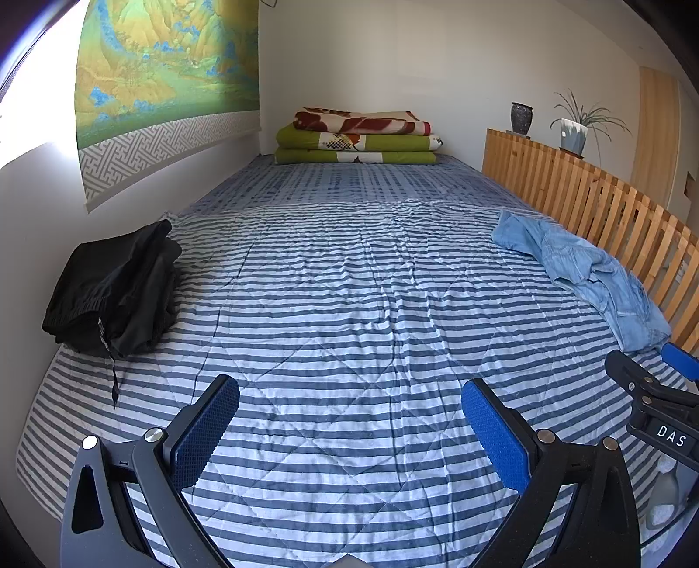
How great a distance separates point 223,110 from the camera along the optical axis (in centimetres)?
95.1

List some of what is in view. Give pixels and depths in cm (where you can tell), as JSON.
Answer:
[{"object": "blue-and-white striped quilt", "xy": [350, 306], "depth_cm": 44.2}, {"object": "denim pants", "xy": [586, 271]}, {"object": "landscape hanging", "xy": [166, 74]}]

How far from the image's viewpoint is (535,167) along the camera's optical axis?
2.838ft

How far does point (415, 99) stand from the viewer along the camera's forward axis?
4.460ft

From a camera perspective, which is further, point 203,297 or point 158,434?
point 203,297

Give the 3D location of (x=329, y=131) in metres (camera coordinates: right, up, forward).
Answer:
(-0.108, 0.877, 1.225)

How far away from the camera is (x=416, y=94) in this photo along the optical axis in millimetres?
1337

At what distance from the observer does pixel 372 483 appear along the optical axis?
23.5cm

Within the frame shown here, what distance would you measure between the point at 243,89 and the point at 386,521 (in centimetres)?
176.7

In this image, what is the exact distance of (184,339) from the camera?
0.39 m

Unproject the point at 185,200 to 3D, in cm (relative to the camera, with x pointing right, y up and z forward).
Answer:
(-64.5, 38.4, 86.3)

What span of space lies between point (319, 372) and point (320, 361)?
0.02 metres

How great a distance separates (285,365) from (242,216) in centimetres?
58.4

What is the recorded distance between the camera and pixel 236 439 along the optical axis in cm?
27.0

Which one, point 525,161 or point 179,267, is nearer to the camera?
point 179,267

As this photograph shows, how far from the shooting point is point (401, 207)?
788 mm

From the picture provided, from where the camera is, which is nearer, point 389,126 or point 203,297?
point 203,297

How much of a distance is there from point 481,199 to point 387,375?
866 mm
